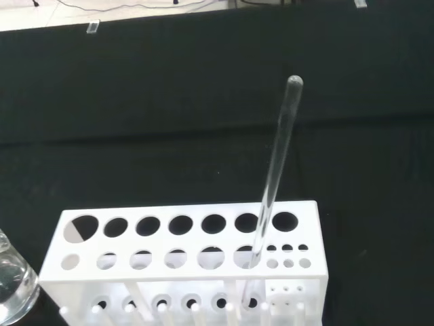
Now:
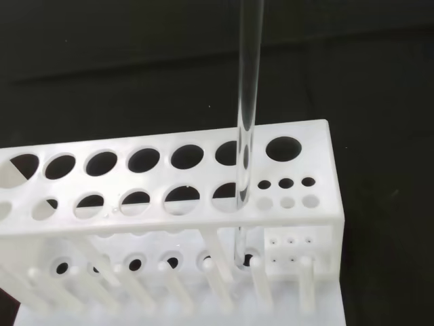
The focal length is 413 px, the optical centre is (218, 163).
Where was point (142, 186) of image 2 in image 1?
[181, 246]
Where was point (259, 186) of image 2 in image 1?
[267, 249]
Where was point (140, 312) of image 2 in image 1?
out of view
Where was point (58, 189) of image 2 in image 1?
[116, 245]
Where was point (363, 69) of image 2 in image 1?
[341, 149]
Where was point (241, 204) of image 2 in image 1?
[255, 263]
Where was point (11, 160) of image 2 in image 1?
[73, 220]
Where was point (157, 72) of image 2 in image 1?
[174, 139]
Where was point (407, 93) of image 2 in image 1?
[375, 171]
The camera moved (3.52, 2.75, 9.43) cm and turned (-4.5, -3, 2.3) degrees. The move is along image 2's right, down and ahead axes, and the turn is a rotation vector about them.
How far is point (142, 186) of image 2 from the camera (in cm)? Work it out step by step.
In image 1: (181, 246)
Lens distortion: small
Without the rotation = (181, 246) rotated by (4.5, 3, -2.3) degrees = (206, 213)
Parallax in x = 206 - 142 = 64 px
Pixels from centre = 206 - 218 = -12 px
Depth = (focal length * move right - pixels from centre * move ahead) / parallax = (413 * 3.52 - (-12) * 9.43) / 64 = (1453.76 - (-113.16)) / 64 = 1566.92 / 64 = 24.5 cm
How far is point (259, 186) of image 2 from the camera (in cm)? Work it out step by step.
In image 1: (267, 249)
Lens distortion: small
Without the rotation = (267, 249) rotated by (4.5, 3, -2.3) degrees = (291, 214)
Parallax in x = 291 - 259 = 32 px
Pixels from centre = 291 - 218 = 73 px
Depth = (focal length * move right - pixels from centre * move ahead) / parallax = (413 * 3.52 - 73 * 9.43) / 32 = (1453.76 - 688.39) / 32 = 765.37 / 32 = 23.9 cm
